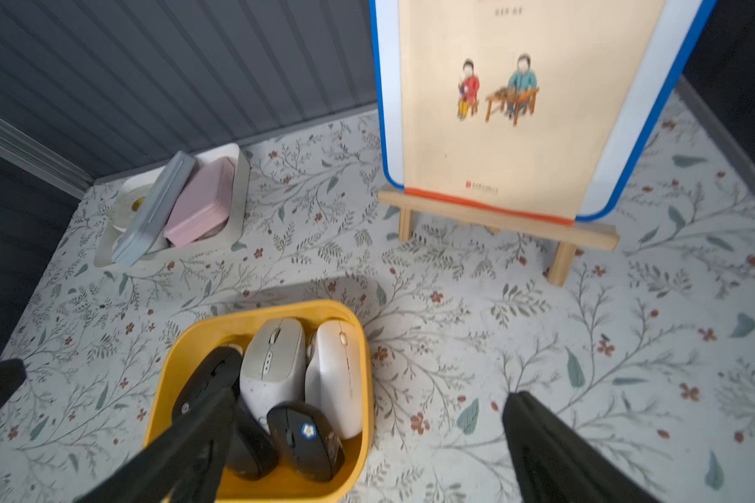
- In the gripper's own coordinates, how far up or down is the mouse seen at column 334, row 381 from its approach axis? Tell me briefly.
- Move 15.9 centimetres down.
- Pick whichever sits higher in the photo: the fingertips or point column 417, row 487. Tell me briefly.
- The fingertips are higher in the photo.
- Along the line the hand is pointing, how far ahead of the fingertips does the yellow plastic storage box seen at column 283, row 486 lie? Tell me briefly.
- About 9.1 centimetres, forward only.
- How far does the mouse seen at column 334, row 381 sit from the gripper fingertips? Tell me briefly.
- The gap is 21.4 centimetres.
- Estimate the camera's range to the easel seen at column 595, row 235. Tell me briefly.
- It's roughly 24.2 centimetres from the lens.
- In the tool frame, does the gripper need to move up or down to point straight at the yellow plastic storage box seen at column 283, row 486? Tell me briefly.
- Move down.
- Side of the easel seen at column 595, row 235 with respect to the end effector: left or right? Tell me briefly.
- Confirmed: right.
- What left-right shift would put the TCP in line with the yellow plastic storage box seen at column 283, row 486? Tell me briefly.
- Something like 8.9 centimetres left.
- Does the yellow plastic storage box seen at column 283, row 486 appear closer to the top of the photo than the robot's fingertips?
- No.
